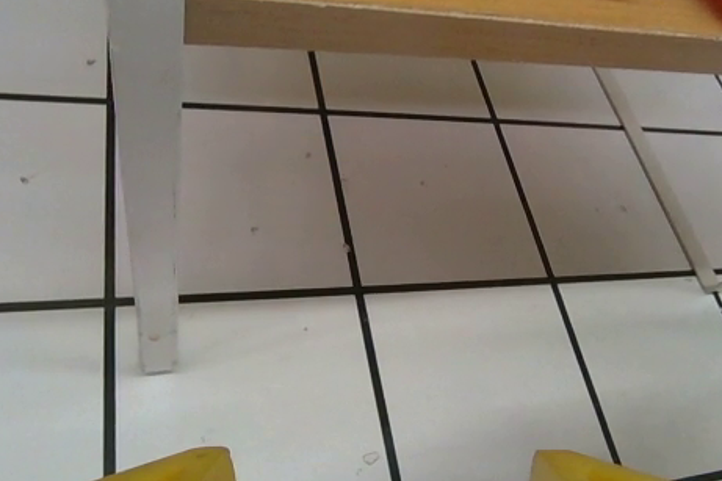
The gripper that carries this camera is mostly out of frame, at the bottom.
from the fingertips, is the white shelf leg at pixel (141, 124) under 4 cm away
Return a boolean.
False
